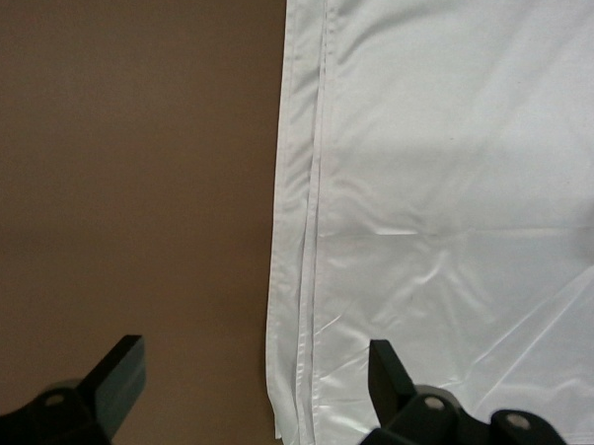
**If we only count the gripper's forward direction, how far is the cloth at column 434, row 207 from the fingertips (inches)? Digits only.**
12.8

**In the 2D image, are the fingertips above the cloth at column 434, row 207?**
no

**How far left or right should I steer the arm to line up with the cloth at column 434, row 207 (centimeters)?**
20.4 right

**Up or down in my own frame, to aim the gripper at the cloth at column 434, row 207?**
up

